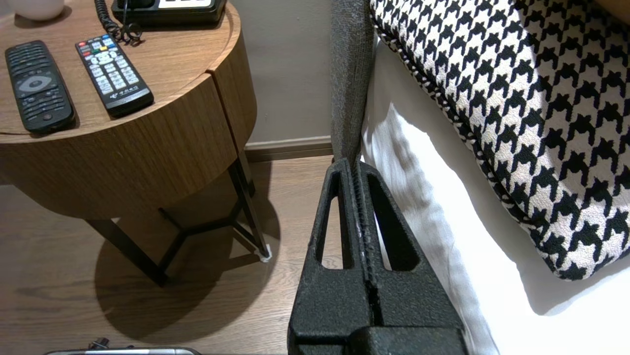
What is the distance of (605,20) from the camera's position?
25.8 cm

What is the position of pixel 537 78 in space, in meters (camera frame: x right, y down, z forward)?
(0.198, -0.089, 0.279)

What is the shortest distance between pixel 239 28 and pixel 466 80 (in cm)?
33.3

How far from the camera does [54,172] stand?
353 millimetres

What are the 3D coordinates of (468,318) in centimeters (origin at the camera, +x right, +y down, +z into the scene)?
(14.3, 13.0, 29.3)

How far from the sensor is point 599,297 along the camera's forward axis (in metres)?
0.249

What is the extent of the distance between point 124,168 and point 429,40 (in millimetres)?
389

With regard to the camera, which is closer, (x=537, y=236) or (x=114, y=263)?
(x=537, y=236)

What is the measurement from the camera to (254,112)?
20.94 inches

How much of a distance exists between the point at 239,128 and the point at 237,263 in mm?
502

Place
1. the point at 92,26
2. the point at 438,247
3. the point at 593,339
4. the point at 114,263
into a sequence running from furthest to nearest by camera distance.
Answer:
the point at 114,263 → the point at 92,26 → the point at 438,247 → the point at 593,339

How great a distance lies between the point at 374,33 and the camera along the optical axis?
451mm

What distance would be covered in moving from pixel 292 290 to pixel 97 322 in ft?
1.631

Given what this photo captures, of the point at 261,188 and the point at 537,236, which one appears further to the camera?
the point at 261,188

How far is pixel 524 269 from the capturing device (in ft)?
0.906

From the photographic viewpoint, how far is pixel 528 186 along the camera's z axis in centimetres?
26.1

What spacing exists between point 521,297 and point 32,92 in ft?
1.783

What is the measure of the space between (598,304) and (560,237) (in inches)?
2.65

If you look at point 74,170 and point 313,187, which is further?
point 313,187

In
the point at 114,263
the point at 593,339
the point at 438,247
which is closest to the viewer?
the point at 593,339

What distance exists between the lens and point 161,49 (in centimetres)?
44.6

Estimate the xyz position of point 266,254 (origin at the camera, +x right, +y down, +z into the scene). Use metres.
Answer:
(-0.134, 0.205, 0.866)

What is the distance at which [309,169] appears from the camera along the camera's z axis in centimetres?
109.3
